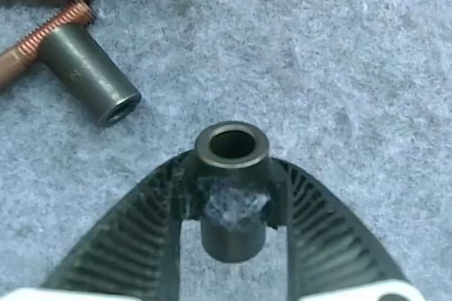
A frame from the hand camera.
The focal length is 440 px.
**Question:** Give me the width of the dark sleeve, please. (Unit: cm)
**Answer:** 2.4 cm

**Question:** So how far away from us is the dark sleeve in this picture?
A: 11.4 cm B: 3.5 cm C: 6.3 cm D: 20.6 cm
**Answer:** A

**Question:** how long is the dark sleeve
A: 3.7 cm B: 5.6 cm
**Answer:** A

